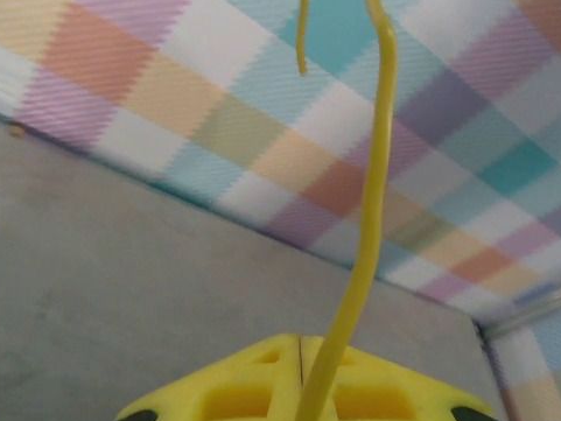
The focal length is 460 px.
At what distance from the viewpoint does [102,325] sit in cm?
45.6

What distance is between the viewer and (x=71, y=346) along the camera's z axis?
42.8cm

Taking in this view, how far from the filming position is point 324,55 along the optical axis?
478mm

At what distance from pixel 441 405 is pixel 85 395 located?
421mm

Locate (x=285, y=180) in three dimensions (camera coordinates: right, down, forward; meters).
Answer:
(0.007, -0.042, 0.621)

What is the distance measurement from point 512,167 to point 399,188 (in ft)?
0.52

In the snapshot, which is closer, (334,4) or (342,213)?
(334,4)

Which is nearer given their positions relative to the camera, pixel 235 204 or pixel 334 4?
pixel 334 4

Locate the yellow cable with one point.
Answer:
(372, 197)

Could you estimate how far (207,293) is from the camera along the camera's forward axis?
55.6cm

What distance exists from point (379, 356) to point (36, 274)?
0.48m

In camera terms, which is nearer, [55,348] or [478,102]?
[55,348]

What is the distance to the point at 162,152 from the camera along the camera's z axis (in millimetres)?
573

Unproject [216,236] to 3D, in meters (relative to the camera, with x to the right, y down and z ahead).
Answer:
(-0.085, 0.033, 0.617)

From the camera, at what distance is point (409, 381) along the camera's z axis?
71mm

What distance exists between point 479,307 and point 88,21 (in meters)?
0.86

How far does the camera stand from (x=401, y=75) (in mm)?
501

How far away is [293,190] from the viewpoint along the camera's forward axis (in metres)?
0.64
